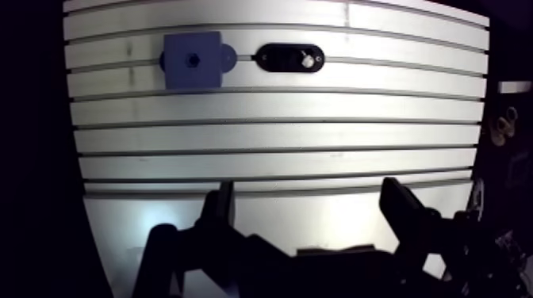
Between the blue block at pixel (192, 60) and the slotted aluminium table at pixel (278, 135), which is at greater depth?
The slotted aluminium table is further away.
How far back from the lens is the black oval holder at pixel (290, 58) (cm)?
About 44.3cm.
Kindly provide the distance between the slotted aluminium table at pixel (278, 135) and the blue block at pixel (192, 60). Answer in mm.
Just about 187mm.
